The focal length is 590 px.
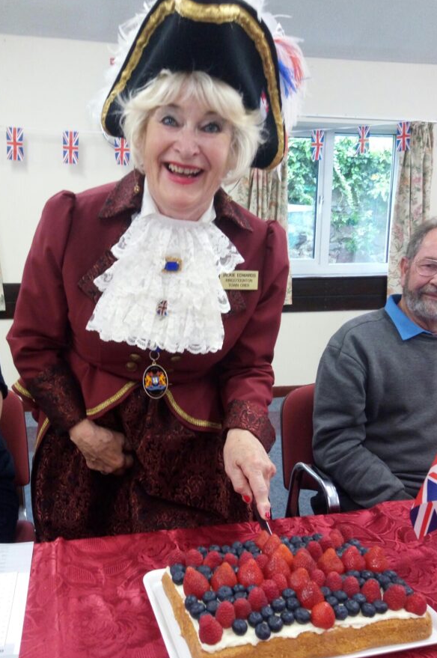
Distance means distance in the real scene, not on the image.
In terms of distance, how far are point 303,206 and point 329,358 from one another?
3691 mm

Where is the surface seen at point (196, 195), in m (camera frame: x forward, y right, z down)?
(1.34, -0.05, -0.30)

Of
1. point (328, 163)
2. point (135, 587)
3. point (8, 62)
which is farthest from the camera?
point (328, 163)

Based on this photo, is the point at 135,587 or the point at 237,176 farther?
the point at 237,176

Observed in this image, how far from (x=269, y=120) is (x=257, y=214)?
12.1 ft

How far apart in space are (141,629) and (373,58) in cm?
521

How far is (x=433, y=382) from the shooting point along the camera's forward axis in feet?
6.82

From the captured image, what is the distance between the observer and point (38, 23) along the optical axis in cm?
426

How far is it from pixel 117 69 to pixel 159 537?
1086 mm

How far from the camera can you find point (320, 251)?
5605 mm

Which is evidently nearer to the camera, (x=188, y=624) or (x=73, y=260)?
(x=188, y=624)

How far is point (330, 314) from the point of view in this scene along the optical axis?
220 inches

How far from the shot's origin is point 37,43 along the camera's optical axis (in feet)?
14.7

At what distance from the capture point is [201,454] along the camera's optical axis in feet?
5.13

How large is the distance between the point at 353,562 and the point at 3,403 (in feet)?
4.41

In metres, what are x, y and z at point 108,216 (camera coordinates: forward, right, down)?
(1.42, -0.26, -0.27)

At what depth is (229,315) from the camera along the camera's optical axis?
149 cm

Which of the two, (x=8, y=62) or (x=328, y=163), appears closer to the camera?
(x=8, y=62)

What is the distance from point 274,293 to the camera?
1.56 meters

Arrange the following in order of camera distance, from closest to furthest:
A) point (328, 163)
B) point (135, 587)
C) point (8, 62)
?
point (135, 587)
point (8, 62)
point (328, 163)

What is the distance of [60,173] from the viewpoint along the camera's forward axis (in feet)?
15.6

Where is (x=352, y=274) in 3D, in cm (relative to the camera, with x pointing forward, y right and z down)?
(561, 127, -52)

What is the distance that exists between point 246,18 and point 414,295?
124 centimetres
